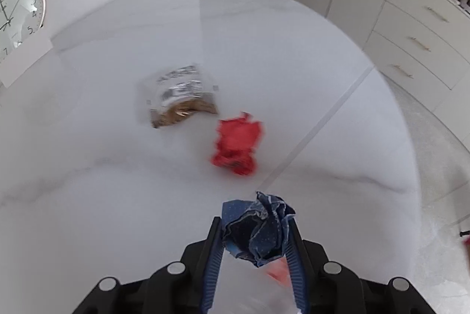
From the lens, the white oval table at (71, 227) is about 216 millimetres away.
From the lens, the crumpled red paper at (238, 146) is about 237 millimetres away.
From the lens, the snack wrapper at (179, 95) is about 276 millimetres away.
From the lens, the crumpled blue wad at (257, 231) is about 105 millimetres away.
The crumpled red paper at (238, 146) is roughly 44 millimetres across.
